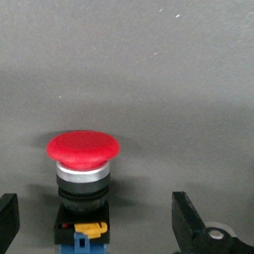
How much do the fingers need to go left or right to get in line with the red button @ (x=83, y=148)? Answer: Left by 0.5 centimetres.
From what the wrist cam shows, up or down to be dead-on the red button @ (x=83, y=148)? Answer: Up.
